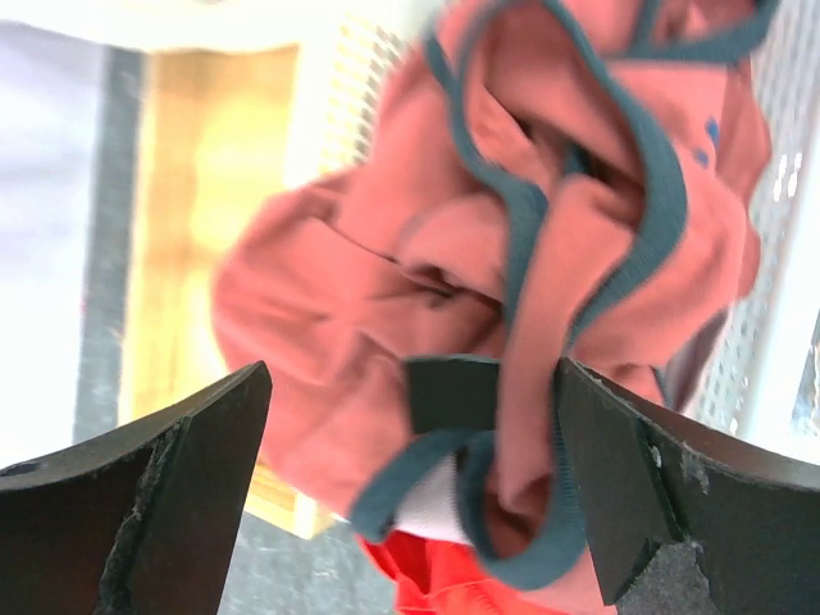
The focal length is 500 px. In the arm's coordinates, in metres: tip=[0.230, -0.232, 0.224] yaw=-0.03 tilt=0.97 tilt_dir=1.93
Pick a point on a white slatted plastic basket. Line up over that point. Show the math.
White slatted plastic basket: pixel (761, 391)
Spot straight below the gripper: (466, 358)
Gap right in the picture ≈ 0.099 m
Gap up in the picture ≈ -0.016 m
Picture right, in the arm's axes = (cos(yaw), sin(yaw)) = (cos(-0.03), sin(-0.03)) = (1.000, -0.030)
Picture up, in the arm's axes = (-sin(yaw), cos(yaw)) = (0.030, 1.000)
Move = gap right × picture right + gap up × picture up = 0.099 × (1.000, -0.030) + (-0.016) × (0.030, 1.000) = (0.099, -0.019) m
Target = tip + move = (0.230, -0.232) + (0.099, -0.019) = (0.329, -0.251) m
Distance to move = √(0.099² + (-0.019)²) = 0.101 m
Already lined up (within 0.02 m)? 0.101 ≥ 0.02, so no
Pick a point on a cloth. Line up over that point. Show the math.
Cloth: pixel (531, 240)
Spot straight below the gripper: (466, 358)
Gap right in the picture ≈ 0.024 m
Gap up in the picture ≈ 0.042 m
Picture right, in the arm's axes = (cos(yaw), sin(yaw)) = (cos(-0.03), sin(-0.03)) = (1.000, -0.030)
Picture up, in the arm's axes = (-sin(yaw), cos(yaw)) = (0.030, 1.000)
Move = gap right × picture right + gap up × picture up = 0.024 × (1.000, -0.030) + 0.042 × (0.030, 1.000) = (0.025, 0.041) m
Target = tip + move = (0.230, -0.232) + (0.025, 0.041) = (0.255, -0.191) m
Distance to move = √(0.025² + 0.041²) = 0.048 m
Already lined up (within 0.02 m)? 0.048 ≥ 0.02, so no
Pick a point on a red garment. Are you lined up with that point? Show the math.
Red garment: pixel (440, 579)
Spot straight below the gripper: (466, 358)
Gap right in the picture ≈ -0.026 m
Gap up in the picture ≈ -0.105 m
Picture right, in the arm's axes = (cos(yaw), sin(yaw)) = (cos(-0.03), sin(-0.03)) = (1.000, -0.030)
Picture up, in the arm's axes = (-sin(yaw), cos(yaw)) = (0.030, 1.000)
Move = gap right × picture right + gap up × picture up = -0.026 × (1.000, -0.030) + (-0.105) × (0.030, 1.000) = (-0.029, -0.104) m
Target = tip + move = (0.230, -0.232) + (-0.029, -0.104) = (0.201, -0.336) m
Distance to move = √((-0.029)² + (-0.104)²) = 0.108 m
Lined up (within 0.02 m)? 0.108 ≥ 0.02, so no
